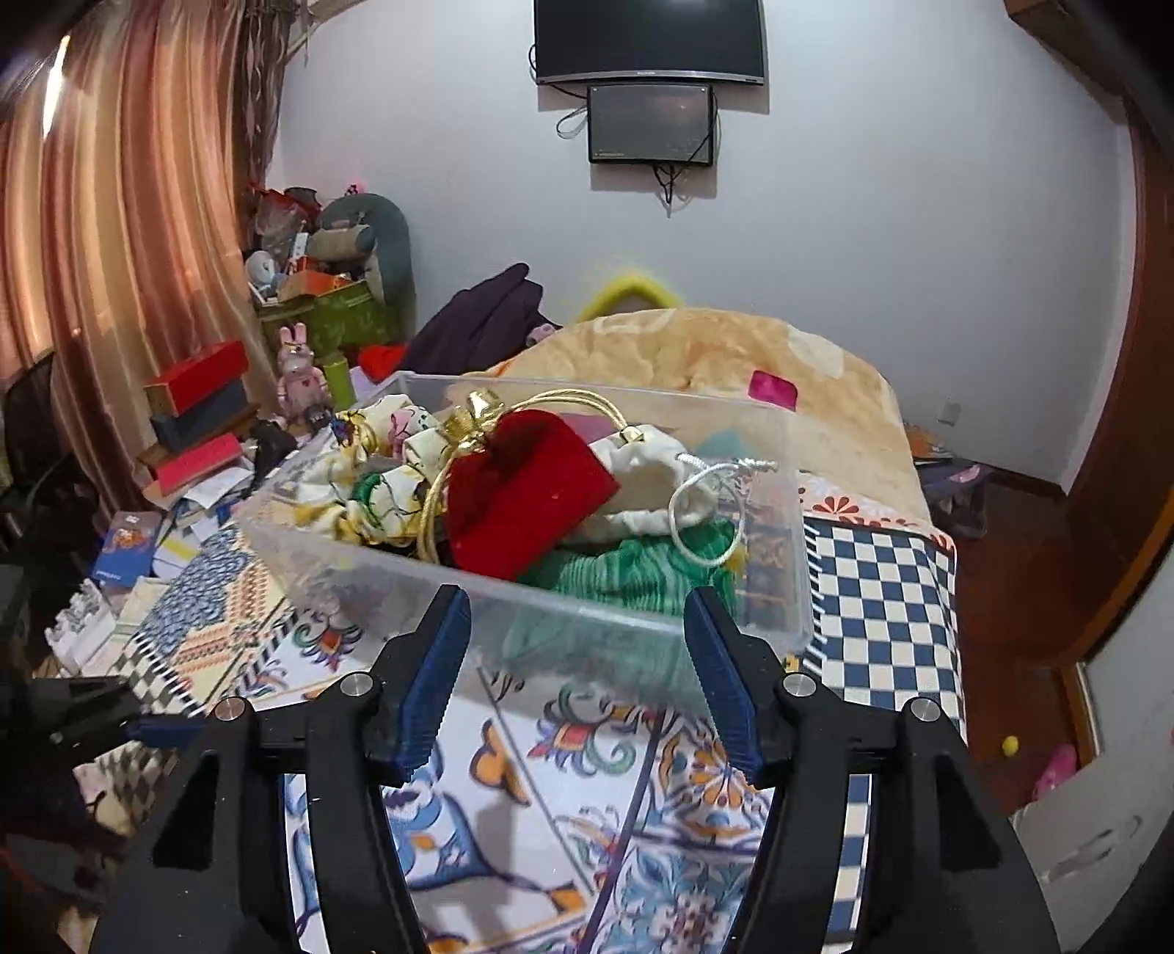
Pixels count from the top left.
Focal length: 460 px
estimated width of the red pouch at x=536, y=481 (inches)	2.9
farther object (the beige blanket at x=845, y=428 | the red pouch at x=536, y=481)	beige blanket
